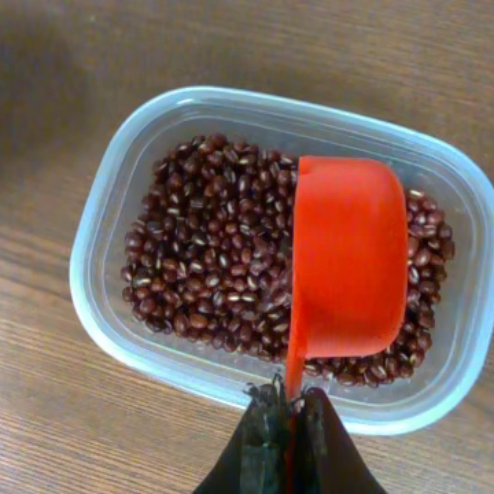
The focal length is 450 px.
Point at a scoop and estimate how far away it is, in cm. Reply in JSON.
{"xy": [349, 220], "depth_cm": 10.5}
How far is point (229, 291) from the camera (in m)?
0.20
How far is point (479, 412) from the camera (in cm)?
22.4
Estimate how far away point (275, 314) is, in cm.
19.7
